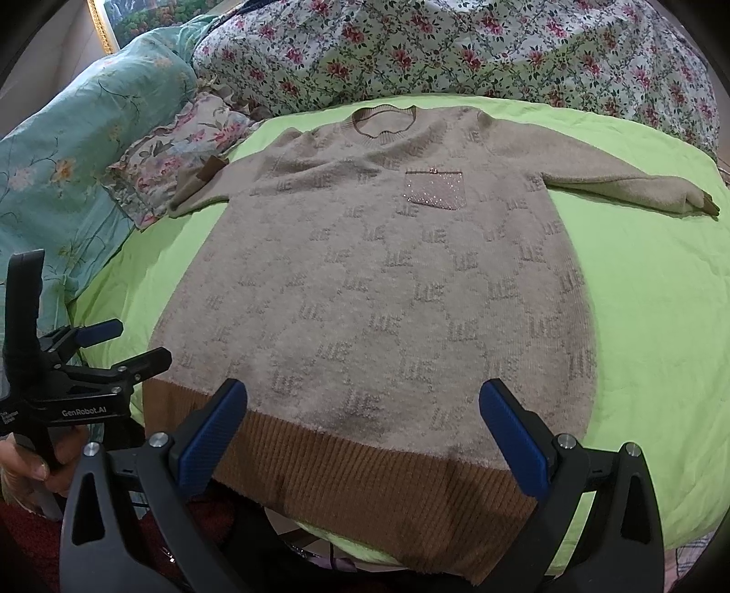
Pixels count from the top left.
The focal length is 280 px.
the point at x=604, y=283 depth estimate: 19.0 cm
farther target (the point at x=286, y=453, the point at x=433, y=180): the point at x=433, y=180
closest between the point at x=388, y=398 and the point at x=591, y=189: the point at x=388, y=398
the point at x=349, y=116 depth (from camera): 46.0 cm
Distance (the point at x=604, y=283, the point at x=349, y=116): 50.3 cm
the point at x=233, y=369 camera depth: 20.7 cm
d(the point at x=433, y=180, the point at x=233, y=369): 28.9 cm
